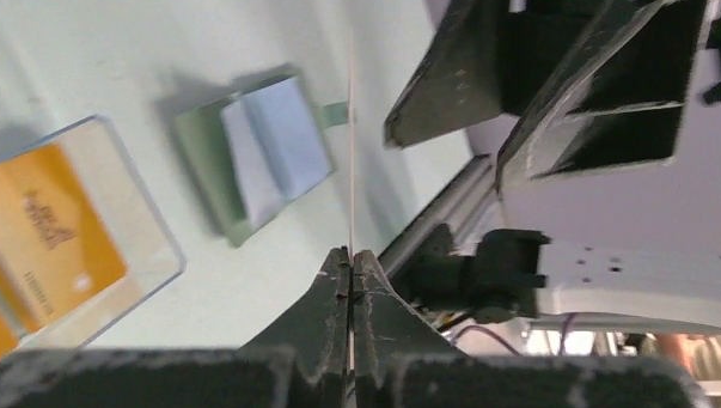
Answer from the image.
### Which of these two is further from the camera: the spot at (x=383, y=28), the spot at (x=234, y=171)?
The spot at (x=383, y=28), I'd say.

### In this picture, how far from the camera is the spot at (x=74, y=212)? Give it in mm.
Depth: 288 millimetres.

### Is the separation between the spot at (x=16, y=248) and the camera under 190 millimetres? (yes/no)
No.

### How far is the spot at (x=319, y=162) from where the picture was taken? Give it in mm.
Depth: 470 millimetres.

### Which lies at a shorter distance from the camera: the spot at (x=213, y=134) or the spot at (x=256, y=79)?
The spot at (x=213, y=134) is nearer.

### Please compute the straight-line distance between the spot at (x=213, y=134) and the spot at (x=319, y=162). Give it in mm.
Straight line: 119 millimetres.

